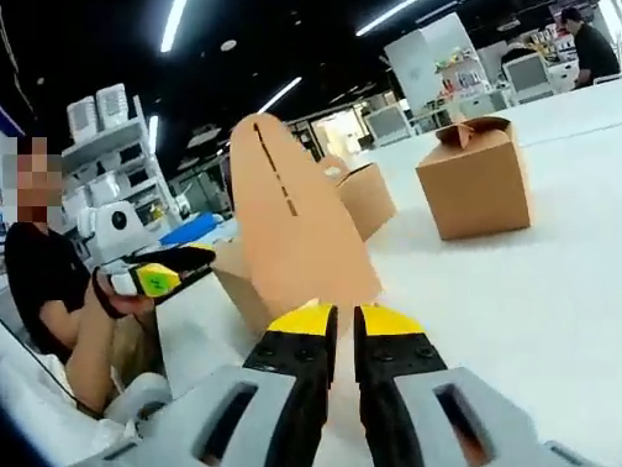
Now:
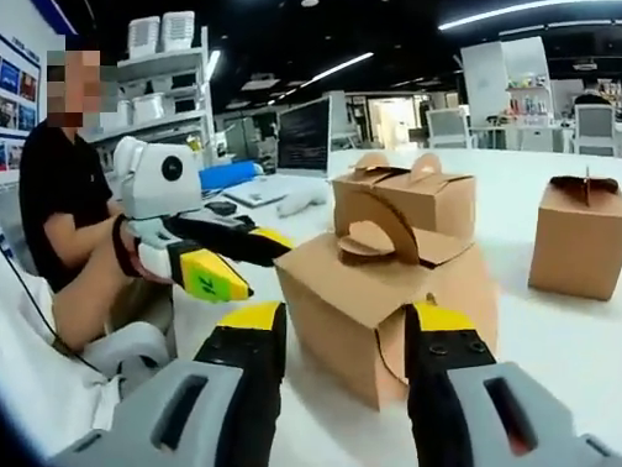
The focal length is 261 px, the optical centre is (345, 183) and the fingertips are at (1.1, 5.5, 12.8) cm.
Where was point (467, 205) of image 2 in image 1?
[376, 189]
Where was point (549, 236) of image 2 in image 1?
[436, 189]
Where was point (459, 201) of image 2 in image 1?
[365, 188]
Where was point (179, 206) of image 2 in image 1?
[132, 247]
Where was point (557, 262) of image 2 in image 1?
[456, 210]
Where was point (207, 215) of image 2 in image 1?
[155, 247]
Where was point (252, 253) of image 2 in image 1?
[193, 264]
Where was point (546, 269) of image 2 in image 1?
[449, 220]
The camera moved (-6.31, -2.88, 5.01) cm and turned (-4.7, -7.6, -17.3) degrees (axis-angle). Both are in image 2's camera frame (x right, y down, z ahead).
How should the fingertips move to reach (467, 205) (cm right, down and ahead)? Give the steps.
Match in image 1: (376, 189)
Lens distortion: too large to triangulate
Estimated depth ≈ 29.9 cm
Right of the camera ≈ 15.2 cm
Down from the camera ≈ 2.8 cm
Offset = (right, down, depth) − fingertips = (15.2, 2.8, 29.9) − (1.1, 5.5, 12.8) = (14.1, -2.7, 17.1) cm
Would the fingertips close on that exact spot? no
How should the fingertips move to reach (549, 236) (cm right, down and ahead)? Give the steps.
Match in image 1: (436, 189)
Lens distortion: too large to triangulate
Estimated depth ≈ 16.8 cm
Right of the camera ≈ 17.4 cm
Down from the camera ≈ 4.6 cm
Offset = (right, down, depth) − fingertips = (17.4, 4.6, 16.8) − (1.1, 5.5, 12.8) = (16.3, -0.9, 4.0) cm
Would the fingertips close on that exact spot? no
